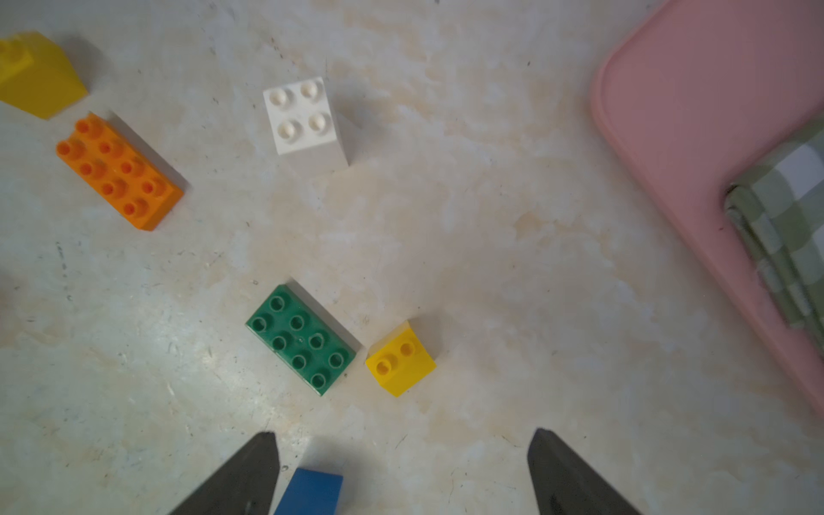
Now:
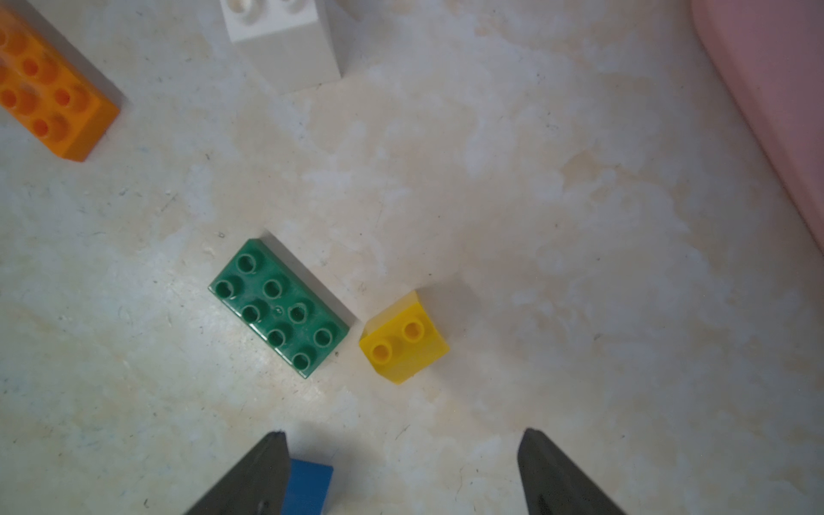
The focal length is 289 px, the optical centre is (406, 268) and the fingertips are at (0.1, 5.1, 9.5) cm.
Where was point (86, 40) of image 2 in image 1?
[163, 145]
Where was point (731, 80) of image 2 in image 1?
[625, 161]
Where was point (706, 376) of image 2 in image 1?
[646, 383]
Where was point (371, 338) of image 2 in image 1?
[374, 357]
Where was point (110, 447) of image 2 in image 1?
[151, 466]
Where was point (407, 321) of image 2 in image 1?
[401, 342]
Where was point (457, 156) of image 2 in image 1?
[435, 218]
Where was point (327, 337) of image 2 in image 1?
[339, 360]
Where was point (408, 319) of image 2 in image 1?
[403, 341]
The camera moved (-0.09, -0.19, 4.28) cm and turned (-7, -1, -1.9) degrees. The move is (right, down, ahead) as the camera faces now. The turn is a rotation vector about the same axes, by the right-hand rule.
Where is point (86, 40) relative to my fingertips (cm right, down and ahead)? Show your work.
In image 1: (163, 145)
Lens distortion: small
With the camera's turn undone = (163, 145) rotated by (7, 1, 1.9) degrees = (161, 94)
Shift in x = 161 - 86 = 75 px
Pixels from centre = 161 - 406 = -245 px
Depth = (focal length × move right - pixels from centre × move ahead) / shift = (289 × (-0.09) - (-245) × 4.28) / 75 = (-26.01 - (-1048.6)) / 75 = 1022.59 / 75 = 13.6 cm
Right of the camera ≈ -15.0 cm
Down from the camera ≈ -10.1 cm
Offset = (right, down, depth) - fingertips = (-15.0, -10.1, 13.6) - (0.1, 5.1, 9.5) = (-15.1, -15.2, 4.1) cm
Between the fingers? no
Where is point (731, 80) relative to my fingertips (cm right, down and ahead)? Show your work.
In image 1: (625, 161)
Lens distortion: small
With the camera's turn undone = (625, 161) rotated by (7, 1, 1.9) degrees = (650, 125)
Shift in x = 650 - 731 = -81 px
Pixels from centre = 650 - 406 = 244 px
Depth = (focal length × move right - pixels from centre × move ahead) / shift = (289 × (-0.09) - 244 × 4.28) / (-81) = (-26.01 - 1044.32) / (-81) = -1070.33 / (-81) = 13.2 cm
Right of the camera ≈ 14.8 cm
Down from the camera ≈ -8.0 cm
Offset = (right, down, depth) - fingertips = (14.8, -8.0, 13.2) - (0.1, 5.1, 9.5) = (14.7, -13.1, 3.7) cm
Between the fingers? no
